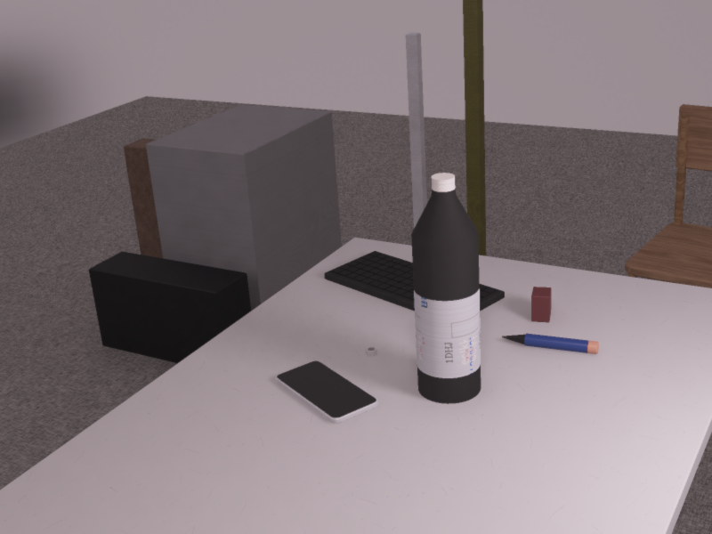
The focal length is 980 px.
How far away from the viewer does the bottle at <447, 297> sit, in feet? Digits only. 4.2
Give me the range from the camera to the spot at pixel <465, 219>. I need it in feet. Digits only. 4.2
Is it the case that the phone at <327, 392> lies farther from the camera than the spot at pixel <408, 319>? Reply YES or NO. NO.
how far apart the marker at <555, 343> and the block at <541, 304>
I need it in feet. Digits only. 0.3
i need the depth for the block at <541, 304>
I need it in feet. Digits only. 5.0
Estimate depth: the marker at <555, 343>. I need it in feet. Digits only. 4.8
